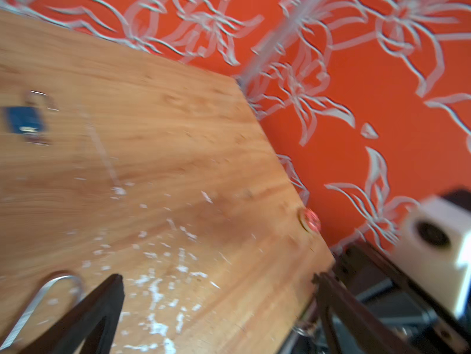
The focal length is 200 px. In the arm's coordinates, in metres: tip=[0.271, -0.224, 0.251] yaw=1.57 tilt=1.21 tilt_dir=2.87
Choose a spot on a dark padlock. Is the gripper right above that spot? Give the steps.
Dark padlock: pixel (23, 118)
Going straight down, the gripper lands at: (107, 316)
Gap right in the picture ~ -0.181 m
Gap up in the picture ~ 0.216 m
Picture right, in the arm's axes = (cos(yaw), sin(yaw)) = (cos(1.57), sin(1.57)) = (0.001, 1.000)
Picture up, in the arm's axes = (-sin(yaw), cos(yaw)) = (-1.000, 0.001)
Move = gap right * picture right + gap up * picture up = -0.181 * (0.001, 1.000) + 0.216 * (-1.000, 0.001) = (-0.216, -0.181) m
Target = tip + move = (0.271, -0.224) + (-0.216, -0.181) = (0.055, -0.405) m
Distance to move = sqrt((-0.216)**2 + (-0.181)**2) = 0.282 m
Lined up (within 0.02 m)? 0.282 >= 0.02, so no
